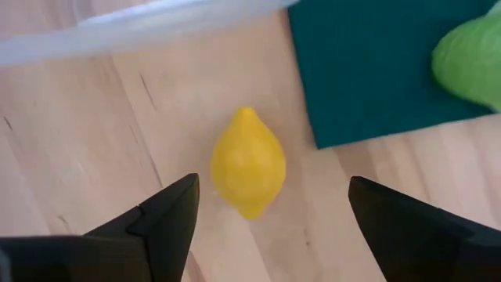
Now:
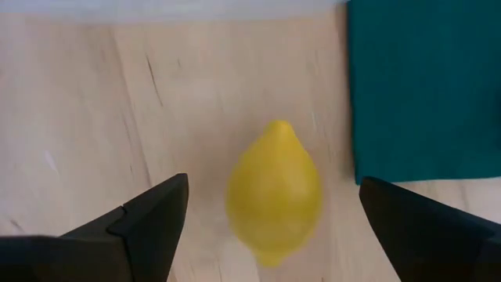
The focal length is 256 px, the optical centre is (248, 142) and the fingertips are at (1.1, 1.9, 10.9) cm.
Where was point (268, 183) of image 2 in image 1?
[240, 157]
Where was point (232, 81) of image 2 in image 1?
[207, 82]
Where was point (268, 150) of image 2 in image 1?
[236, 131]
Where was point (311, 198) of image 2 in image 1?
[276, 164]
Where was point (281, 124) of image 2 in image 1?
[244, 110]
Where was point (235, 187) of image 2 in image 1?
[216, 163]
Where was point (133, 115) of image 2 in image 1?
[136, 120]
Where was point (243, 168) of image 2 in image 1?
[220, 147]
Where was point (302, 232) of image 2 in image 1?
[272, 190]
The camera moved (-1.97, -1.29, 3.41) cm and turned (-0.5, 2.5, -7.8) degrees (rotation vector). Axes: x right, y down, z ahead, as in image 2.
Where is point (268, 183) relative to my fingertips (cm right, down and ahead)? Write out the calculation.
In image 1: (240, 157)
Lens distortion: small
Without the rotation = (240, 157) rotated by (0.5, -2.5, 7.8) degrees = (227, 153)
Parallax in x = 227 - 268 = -41 px
Pixels from centre = 227 - 248 = -21 px
Depth = (focal length * move right - pixels from centre * move ahead) / parallax = (256 * (-1.97) - (-21) * 3.41) / (-41) = (-504.32 - (-71.61)) / (-41) = -432.71 / (-41) = 10.6 cm
Right of the camera = (x - centre x) * depth / focal length = (268 - 248) * 10.6 / 256 = 0.8 cm
Down from the camera = (y - centre y) * depth / focal length = (183 - 142) * 10.6 / 256 = 1.7 cm
Offset = (right, down, depth) - fingertips = (0.8, 1.7, 10.6) - (1.1, 1.9, 10.9) = (-0.3, -0.2, -0.3) cm
Between the fingers? yes
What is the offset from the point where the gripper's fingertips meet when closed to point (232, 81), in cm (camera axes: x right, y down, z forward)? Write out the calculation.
In image 1: (207, 82)
Lens distortion: small
Without the rotation = (207, 82) rotated by (0.5, -2.5, 7.8) degrees = (204, 73)
Parallax in x = 204 - 232 = -28 px
Pixels from centre = 204 - 248 = -44 px
Depth = (focal length * move right - pixels from centre * move ahead) / parallax = (256 * (-1.97) - (-44) * 3.41) / (-28) = (-504.32 - (-150.04)) / (-28) = -354.28 / (-28) = 12.7 cm
Right of the camera = (x - centre x) * depth / focal length = (232 - 248) * 12.7 / 256 = -0.8 cm
Down from the camera = (y - centre y) * depth / focal length = (81 - 142) * 12.7 / 256 = -3.0 cm
Offset = (right, down, depth) - fingertips = (-0.8, -3.0, 12.7) - (1.1, 1.9, 10.9) = (-1.9, -4.9, 1.8) cm
Between the fingers? no
